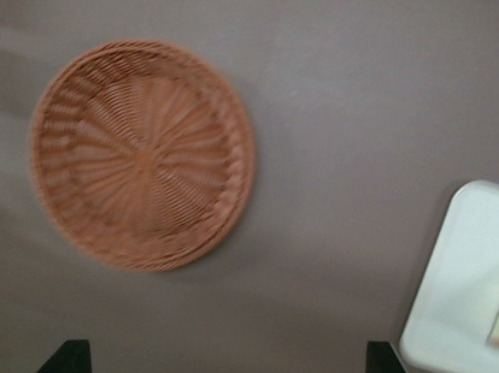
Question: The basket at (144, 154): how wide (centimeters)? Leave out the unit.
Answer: 29.3

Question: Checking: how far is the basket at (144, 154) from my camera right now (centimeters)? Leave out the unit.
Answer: 63.3

